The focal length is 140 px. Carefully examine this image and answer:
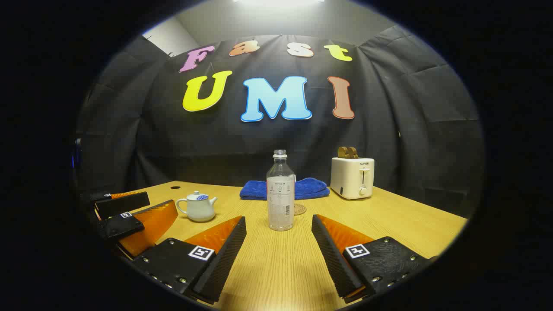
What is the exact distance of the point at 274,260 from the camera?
18.4 cm

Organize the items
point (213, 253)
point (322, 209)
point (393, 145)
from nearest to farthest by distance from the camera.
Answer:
point (213, 253) < point (322, 209) < point (393, 145)

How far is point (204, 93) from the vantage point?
60.7cm

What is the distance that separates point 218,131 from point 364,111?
758mm

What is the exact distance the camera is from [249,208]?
409 mm

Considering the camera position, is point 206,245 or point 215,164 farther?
point 215,164

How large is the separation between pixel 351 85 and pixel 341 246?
31.39 inches

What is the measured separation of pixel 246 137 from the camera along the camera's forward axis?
621 millimetres

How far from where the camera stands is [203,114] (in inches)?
24.43

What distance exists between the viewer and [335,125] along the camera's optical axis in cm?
59.4

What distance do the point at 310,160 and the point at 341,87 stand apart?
1.533ft

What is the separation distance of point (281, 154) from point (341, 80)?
62.5 cm

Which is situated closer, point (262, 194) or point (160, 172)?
point (262, 194)

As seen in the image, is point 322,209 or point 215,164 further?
point 215,164

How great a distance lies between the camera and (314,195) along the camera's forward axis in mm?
469

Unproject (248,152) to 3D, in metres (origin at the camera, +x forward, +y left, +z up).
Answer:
(0.630, 0.133, 0.035)

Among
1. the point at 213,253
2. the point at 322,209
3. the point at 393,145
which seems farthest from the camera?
the point at 393,145

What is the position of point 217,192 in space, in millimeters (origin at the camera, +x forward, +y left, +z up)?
(545, 258, -165)

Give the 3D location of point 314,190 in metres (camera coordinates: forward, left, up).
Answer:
(0.480, -0.135, -0.132)

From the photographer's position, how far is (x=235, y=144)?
62.9 cm

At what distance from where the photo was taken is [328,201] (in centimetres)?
41.4

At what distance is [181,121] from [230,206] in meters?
0.614

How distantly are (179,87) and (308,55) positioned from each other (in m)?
0.807
